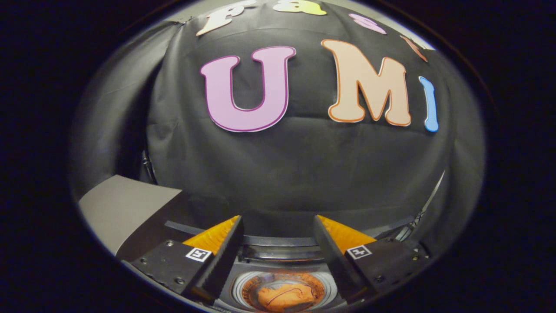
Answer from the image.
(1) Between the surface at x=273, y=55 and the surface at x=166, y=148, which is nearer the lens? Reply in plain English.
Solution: It's the surface at x=273, y=55.
